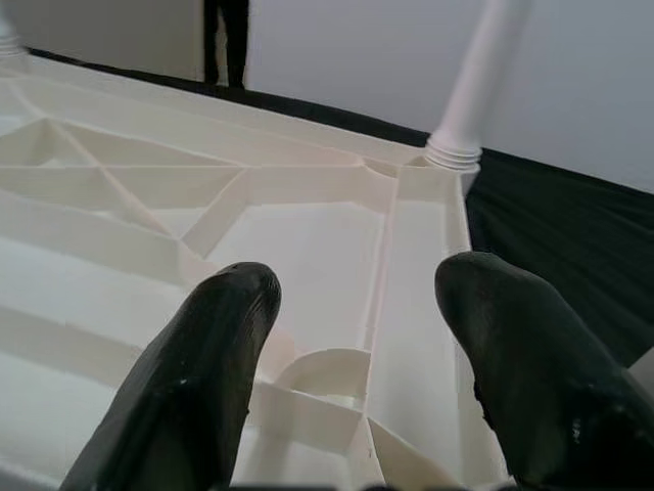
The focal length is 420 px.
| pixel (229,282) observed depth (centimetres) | 8 |
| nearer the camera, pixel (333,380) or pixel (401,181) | pixel (333,380) |
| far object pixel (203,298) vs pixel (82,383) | pixel (82,383) |
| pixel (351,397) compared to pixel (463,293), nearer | pixel (463,293) |
